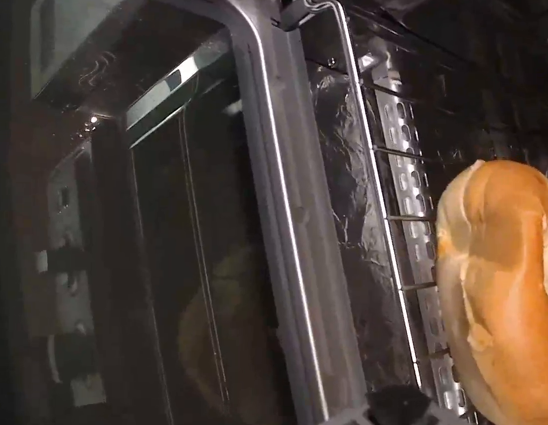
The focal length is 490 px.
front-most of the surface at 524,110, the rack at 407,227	rack at 407,227
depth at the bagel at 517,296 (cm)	14
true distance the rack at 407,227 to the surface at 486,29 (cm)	12
